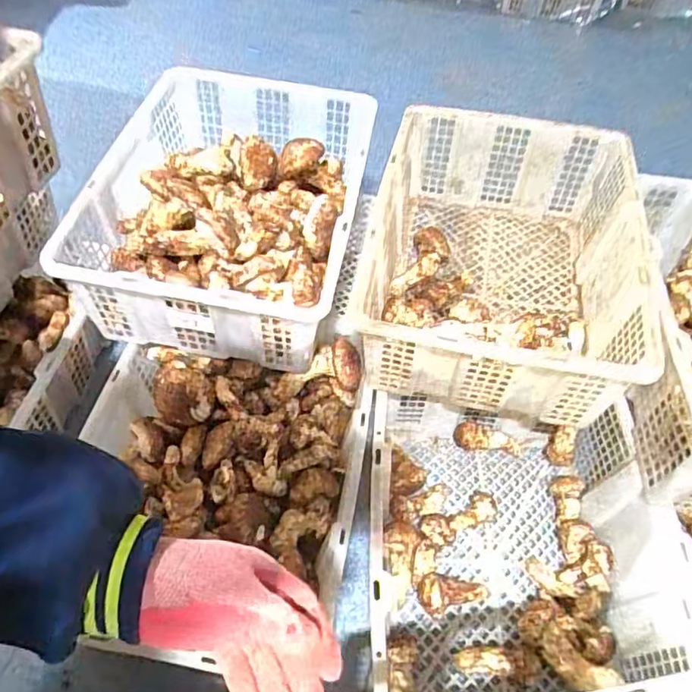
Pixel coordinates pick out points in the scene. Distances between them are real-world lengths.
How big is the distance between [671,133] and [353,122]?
115.7 cm

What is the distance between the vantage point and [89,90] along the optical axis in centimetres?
143.5

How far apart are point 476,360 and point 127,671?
22.60 inches

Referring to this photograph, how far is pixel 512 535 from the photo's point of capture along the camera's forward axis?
81.6 cm

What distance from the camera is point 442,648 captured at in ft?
2.389

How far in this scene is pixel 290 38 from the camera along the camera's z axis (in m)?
1.771

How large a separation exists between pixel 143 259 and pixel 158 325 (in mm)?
98

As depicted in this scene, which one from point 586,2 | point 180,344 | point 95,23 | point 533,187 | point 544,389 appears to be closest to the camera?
point 544,389

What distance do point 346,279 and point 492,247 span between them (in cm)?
25.1

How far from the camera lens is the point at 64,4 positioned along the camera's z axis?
1.588 metres

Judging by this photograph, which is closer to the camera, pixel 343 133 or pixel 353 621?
pixel 353 621

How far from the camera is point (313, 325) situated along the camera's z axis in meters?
0.680

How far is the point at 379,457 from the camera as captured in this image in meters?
0.737

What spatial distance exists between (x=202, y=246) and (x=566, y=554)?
65.5 centimetres

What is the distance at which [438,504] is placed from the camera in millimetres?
822

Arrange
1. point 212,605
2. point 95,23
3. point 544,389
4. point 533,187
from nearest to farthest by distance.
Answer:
point 212,605 → point 544,389 → point 533,187 → point 95,23

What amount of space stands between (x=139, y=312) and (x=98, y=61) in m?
1.078

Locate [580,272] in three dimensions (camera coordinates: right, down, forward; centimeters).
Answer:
(36.8, -11.5, 89.3)

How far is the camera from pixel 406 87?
1.764m

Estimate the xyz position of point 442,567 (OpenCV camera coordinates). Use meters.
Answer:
(0.133, 0.305, 0.782)

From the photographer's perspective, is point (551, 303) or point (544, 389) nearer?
point (544, 389)

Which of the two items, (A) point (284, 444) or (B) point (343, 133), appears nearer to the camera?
(A) point (284, 444)

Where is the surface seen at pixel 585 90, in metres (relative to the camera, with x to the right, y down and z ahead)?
(0.693, -0.739, 1.649)
